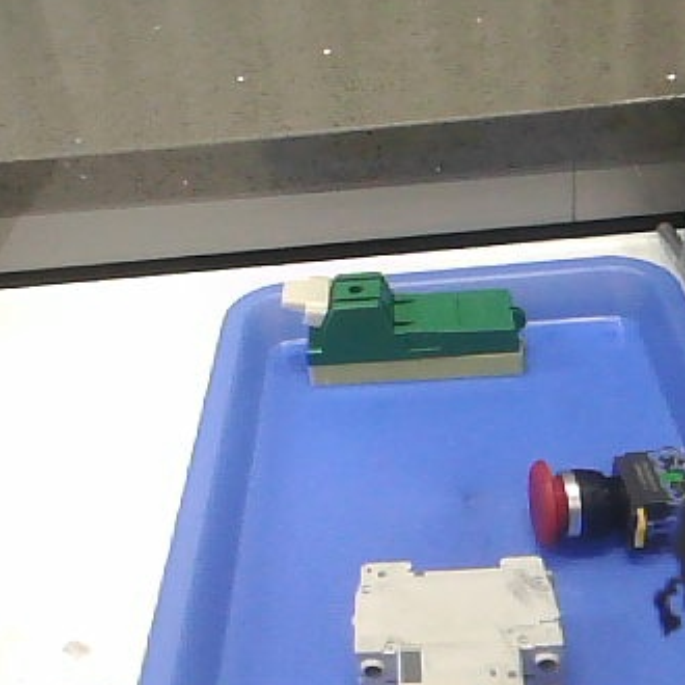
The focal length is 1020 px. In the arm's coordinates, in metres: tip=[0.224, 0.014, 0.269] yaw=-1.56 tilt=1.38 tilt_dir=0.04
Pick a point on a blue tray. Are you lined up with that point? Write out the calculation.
Blue tray: pixel (312, 484)
Going straight down, the gripper lands: below the picture
Offset right in the picture: about -0.037 m
Offset up in the picture: about 0.287 m
Picture right, in the arm's axes = (cos(yaw), sin(yaw)) = (cos(-1.56), sin(-1.56)) = (0.011, -1.000)
Picture up, in the arm's axes = (-sin(yaw), cos(yaw)) = (1.000, 0.011)
Move = offset right * picture right + offset up * picture up = -0.037 * (0.011, -1.000) + 0.287 * (1.000, 0.011) = (0.287, 0.040) m
New position = tip + move = (0.224, 0.014) + (0.287, 0.040) = (0.511, 0.054) m
Distance to move = sqrt(0.287^2 + 0.040^2) = 0.290 m
Lined up (within 0.02 m)? 0.290 >= 0.02, so no
